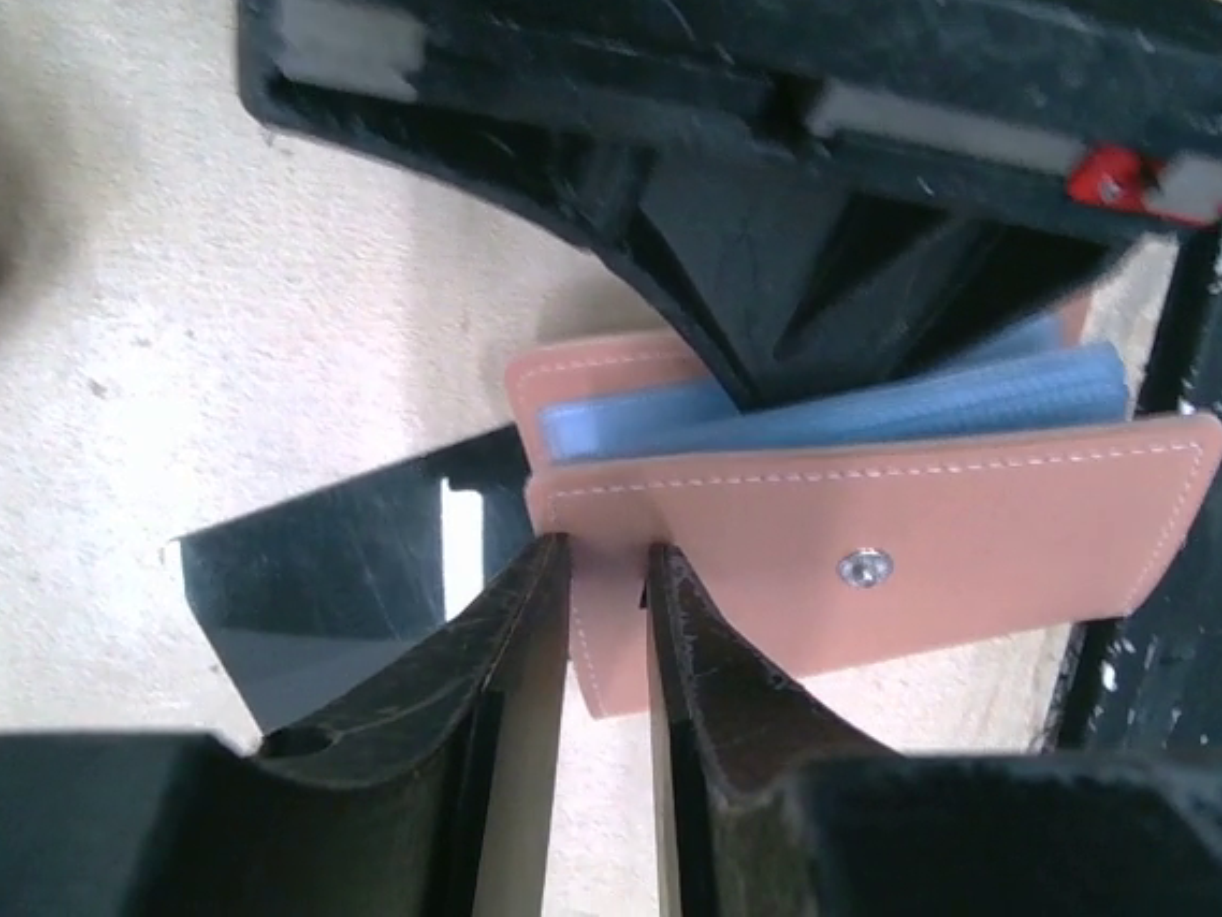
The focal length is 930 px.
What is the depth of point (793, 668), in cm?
16.5
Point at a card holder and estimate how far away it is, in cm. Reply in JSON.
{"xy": [1025, 525], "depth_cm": 15.1}
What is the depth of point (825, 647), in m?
0.16
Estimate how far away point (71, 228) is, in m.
0.16
